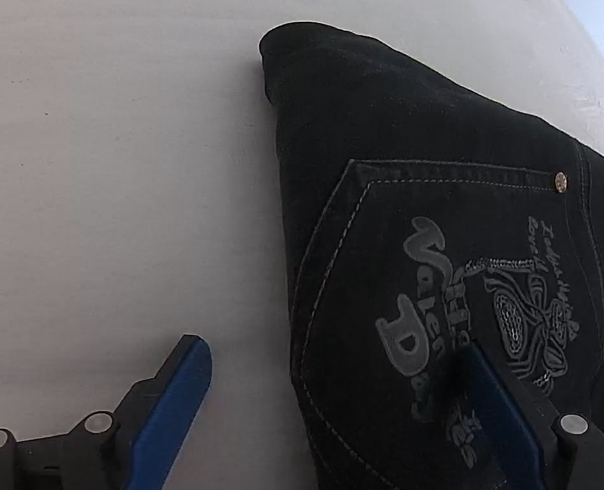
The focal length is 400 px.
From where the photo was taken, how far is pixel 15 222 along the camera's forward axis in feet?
0.40

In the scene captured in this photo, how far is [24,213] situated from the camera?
123 millimetres

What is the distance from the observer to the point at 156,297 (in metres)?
0.14

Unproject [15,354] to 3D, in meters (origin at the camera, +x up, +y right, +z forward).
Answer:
(-0.038, -0.101, 0.107)

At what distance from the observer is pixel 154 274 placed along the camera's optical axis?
137 mm

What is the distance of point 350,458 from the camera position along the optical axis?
0.11m

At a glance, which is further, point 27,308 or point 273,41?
point 273,41

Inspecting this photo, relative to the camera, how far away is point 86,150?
0.14 meters

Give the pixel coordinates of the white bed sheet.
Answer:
(58, 113)

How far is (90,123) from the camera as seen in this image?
0.14m

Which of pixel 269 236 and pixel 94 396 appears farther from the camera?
pixel 269 236

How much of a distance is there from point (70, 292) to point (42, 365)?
2.8 centimetres

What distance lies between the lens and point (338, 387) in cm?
11.4

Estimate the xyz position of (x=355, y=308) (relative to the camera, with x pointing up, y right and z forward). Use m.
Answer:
(-0.019, 0.016, 0.118)

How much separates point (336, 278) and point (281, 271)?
0.135 ft
